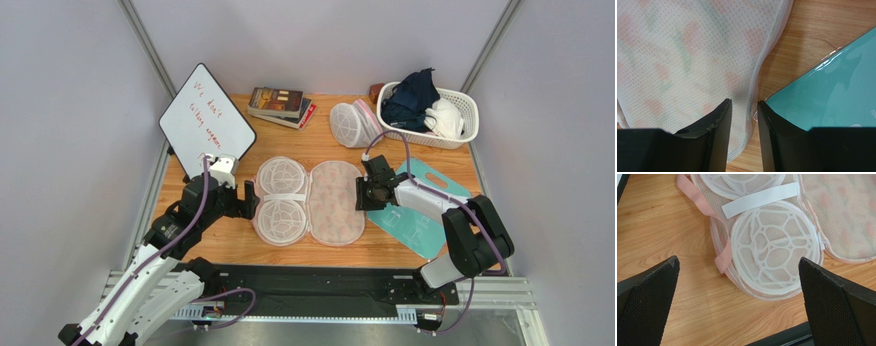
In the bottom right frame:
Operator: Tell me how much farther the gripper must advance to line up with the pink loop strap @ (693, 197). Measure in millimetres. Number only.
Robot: 165
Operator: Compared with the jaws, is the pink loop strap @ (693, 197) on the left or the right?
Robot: left
